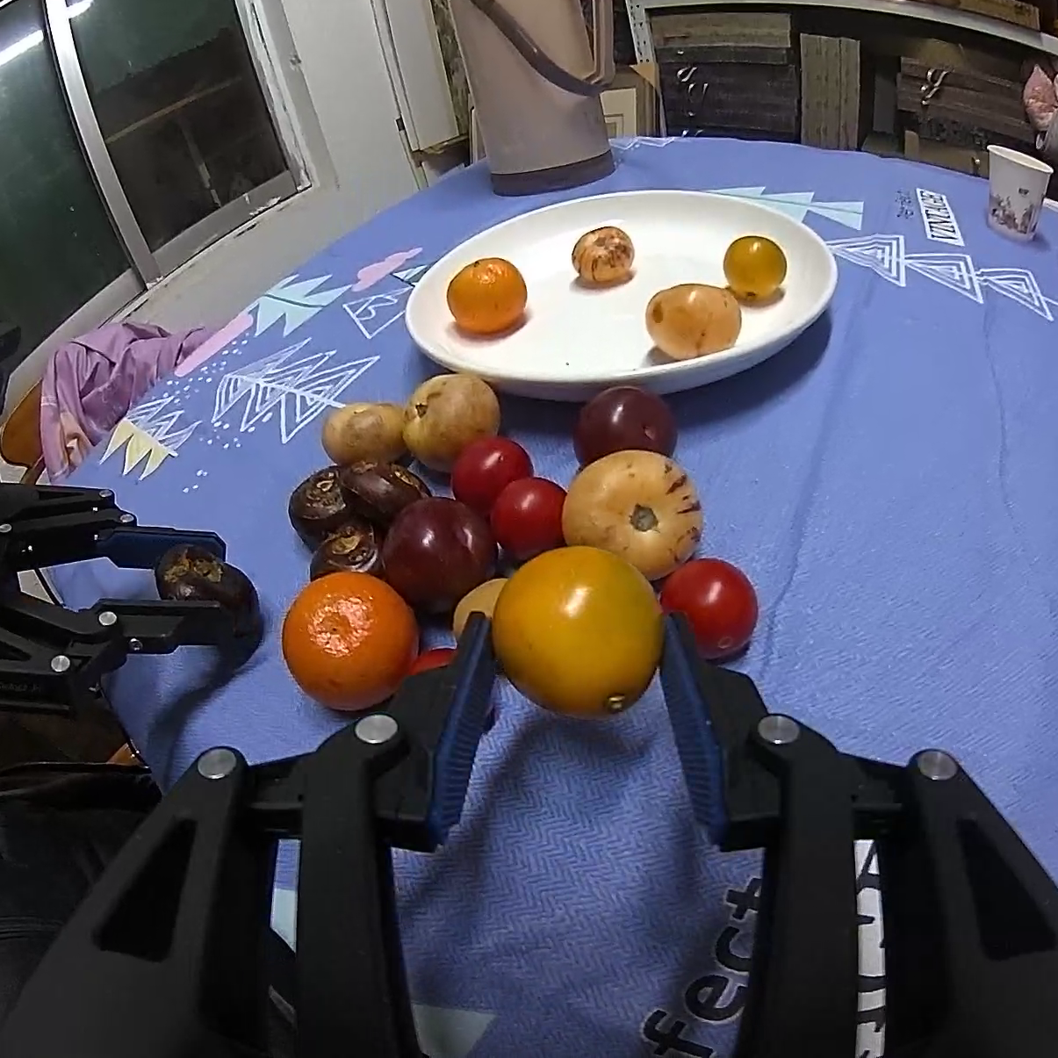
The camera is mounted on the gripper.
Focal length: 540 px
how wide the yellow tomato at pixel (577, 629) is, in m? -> 0.036m
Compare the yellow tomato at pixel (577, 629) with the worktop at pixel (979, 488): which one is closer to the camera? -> The yellow tomato
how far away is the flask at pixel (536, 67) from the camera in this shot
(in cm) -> 43.4cm
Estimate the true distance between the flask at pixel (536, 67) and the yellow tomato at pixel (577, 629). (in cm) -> 58.0cm
